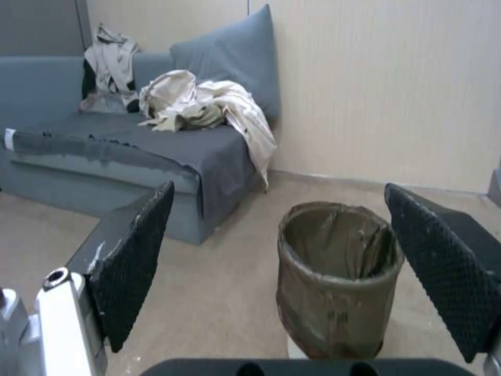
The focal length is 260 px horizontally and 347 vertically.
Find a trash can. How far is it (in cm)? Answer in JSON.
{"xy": [342, 256], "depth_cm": 66.0}
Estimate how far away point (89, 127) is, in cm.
129.0
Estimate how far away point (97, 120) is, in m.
1.416
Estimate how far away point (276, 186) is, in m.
1.446
